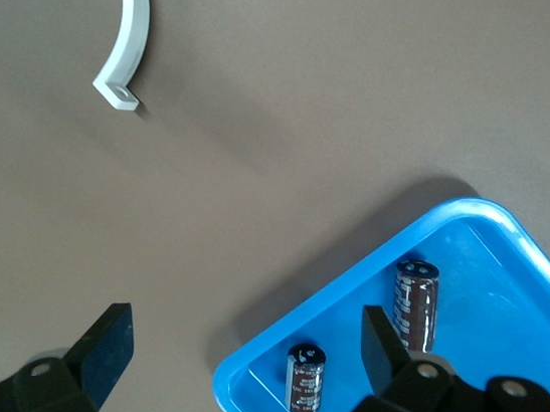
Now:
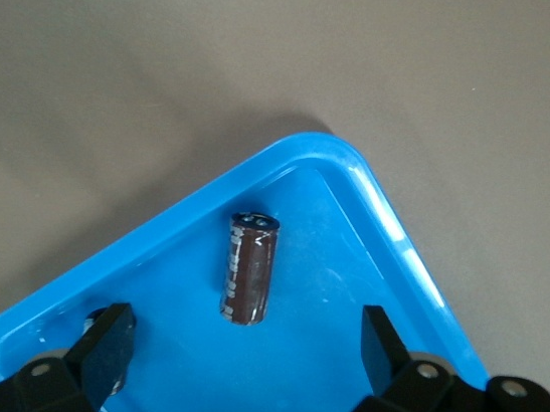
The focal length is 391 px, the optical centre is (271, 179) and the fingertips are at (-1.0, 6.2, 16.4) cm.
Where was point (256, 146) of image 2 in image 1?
[413, 213]
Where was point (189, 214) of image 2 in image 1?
[368, 272]
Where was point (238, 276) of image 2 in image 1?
[411, 316]
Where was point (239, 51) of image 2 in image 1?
[385, 134]
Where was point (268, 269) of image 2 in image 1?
[434, 307]
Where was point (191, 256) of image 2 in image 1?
[362, 300]
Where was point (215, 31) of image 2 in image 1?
[362, 122]
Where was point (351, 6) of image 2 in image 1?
[479, 83]
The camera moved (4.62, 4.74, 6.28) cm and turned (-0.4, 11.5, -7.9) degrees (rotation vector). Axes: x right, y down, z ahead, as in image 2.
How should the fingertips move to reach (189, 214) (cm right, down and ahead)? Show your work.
Same point in image 1: (368, 272)
Lens distortion: small
Corrected for the turn = (368, 272) rotated by (0.4, -11.5, 7.9) degrees = (275, 274)
Parallax in x = 275 - 189 = 86 px
Pixels from centre = 275 - 271 = 4 px
Depth = (focal length * move right - pixels from centre * move ahead) / parallax = (391 * 4.62 - 4 * 6.28) / 86 = (1806.42 - 25.12) / 86 = 1781.3 / 86 = 20.7 cm
Right of the camera = (x - centre x) * depth / focal length = (189 - 271) * 20.7 / 391 = -4.3 cm
Down from the camera = (y - centre y) * depth / focal length = (214 - 179) * 20.7 / 391 = 1.9 cm
Offset = (right, down, depth) - fingertips = (-4.3, 1.9, 20.7) - (-1.0, 6.2, 16.4) = (-3.3, -4.3, 4.3) cm
Between the fingers? no
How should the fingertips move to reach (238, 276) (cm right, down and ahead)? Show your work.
Same point in image 1: (411, 316)
Lens distortion: small
Corrected for the turn = (411, 316) rotated by (0.4, -11.5, 7.9) degrees = (309, 319)
Parallax in x = 309 - 238 = 71 px
Pixels from centre = 309 - 271 = 38 px
Depth = (focal length * move right - pixels from centre * move ahead) / parallax = (391 * 4.62 - 38 * 6.28) / 71 = (1806.42 - 238.64) / 71 = 1567.78 / 71 = 22.1 cm
Right of the camera = (x - centre x) * depth / focal length = (238 - 271) * 22.1 / 391 = -1.9 cm
Down from the camera = (y - centre y) * depth / focal length = (276 - 179) * 22.1 / 391 = 5.5 cm
Offset = (right, down, depth) - fingertips = (-1.9, 5.5, 22.1) - (-1.0, 6.2, 16.4) = (-0.9, -0.7, 5.7) cm
Between the fingers? no
